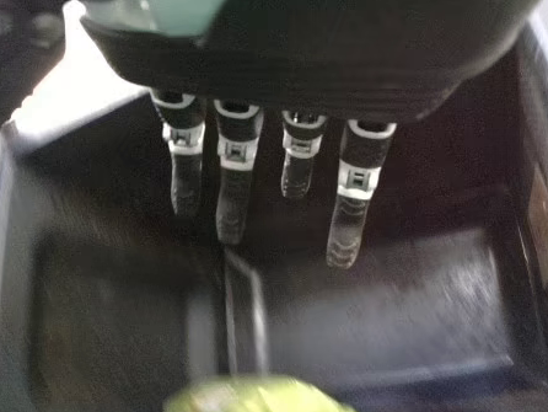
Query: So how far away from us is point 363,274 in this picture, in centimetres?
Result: About 43.7 centimetres from the camera.
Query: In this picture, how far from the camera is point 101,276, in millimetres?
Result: About 339 millimetres.
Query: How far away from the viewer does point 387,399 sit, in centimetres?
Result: Close to 38.1 centimetres.
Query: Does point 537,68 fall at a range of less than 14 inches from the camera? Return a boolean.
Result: True
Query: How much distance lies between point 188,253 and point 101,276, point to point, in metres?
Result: That's roughly 0.110 metres.
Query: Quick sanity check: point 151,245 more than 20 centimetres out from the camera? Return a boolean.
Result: True
